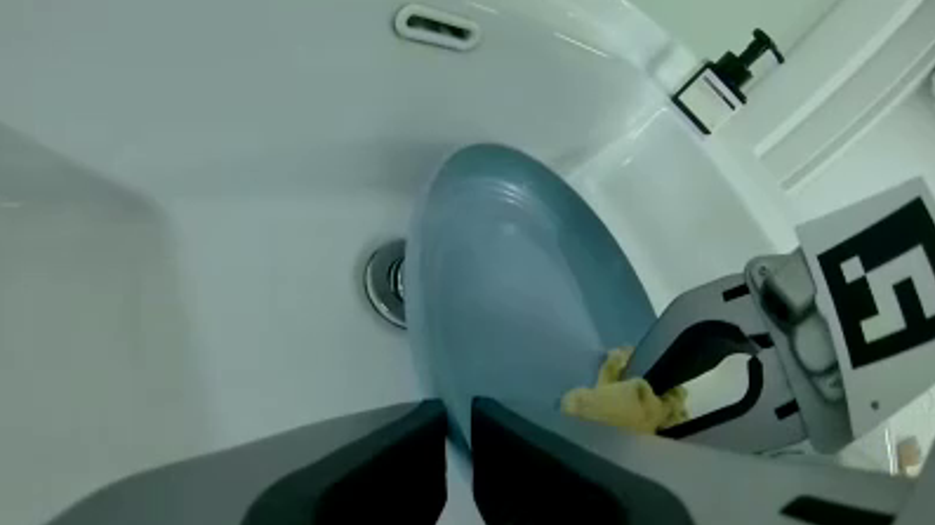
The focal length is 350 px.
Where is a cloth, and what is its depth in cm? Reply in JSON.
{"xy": [618, 399], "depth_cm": 16.6}
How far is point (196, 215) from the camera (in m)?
0.176
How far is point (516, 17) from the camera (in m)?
0.202
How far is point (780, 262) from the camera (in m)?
0.131
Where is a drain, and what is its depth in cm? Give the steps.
Location: (387, 281)
Opposite edges: (385, 243), (385, 319)
Size in the image = 319 - 243 = 76 px
Physical size ≈ 5.0 cm
Depth = focal length * physical size / size in the image = 350 * 5.0 / 76 = 23.0 cm
